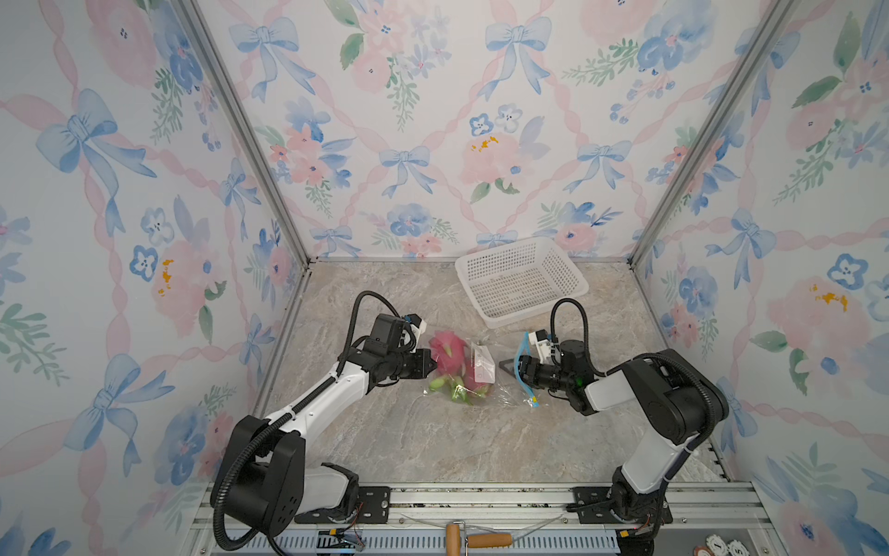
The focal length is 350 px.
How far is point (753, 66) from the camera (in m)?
0.76
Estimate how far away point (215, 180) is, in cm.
80.7
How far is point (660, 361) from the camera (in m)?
0.58
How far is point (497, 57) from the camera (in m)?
0.79
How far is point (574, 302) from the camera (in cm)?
79.9
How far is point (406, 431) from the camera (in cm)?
85.7
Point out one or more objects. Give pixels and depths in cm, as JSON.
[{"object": "aluminium base rail", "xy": [534, 519], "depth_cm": 74.3}, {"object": "white plastic basket", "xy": [514, 283], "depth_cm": 115.6}]
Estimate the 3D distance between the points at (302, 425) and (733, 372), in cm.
95.6
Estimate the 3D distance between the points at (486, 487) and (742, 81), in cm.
108.9
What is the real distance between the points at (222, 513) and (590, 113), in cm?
105.6
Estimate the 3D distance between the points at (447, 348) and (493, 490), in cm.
33.9
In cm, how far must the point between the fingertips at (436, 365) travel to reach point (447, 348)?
5.3
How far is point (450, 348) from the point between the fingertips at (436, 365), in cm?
5.9
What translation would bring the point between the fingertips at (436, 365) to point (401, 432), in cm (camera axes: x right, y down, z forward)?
-8.6, 16.6, 0.1
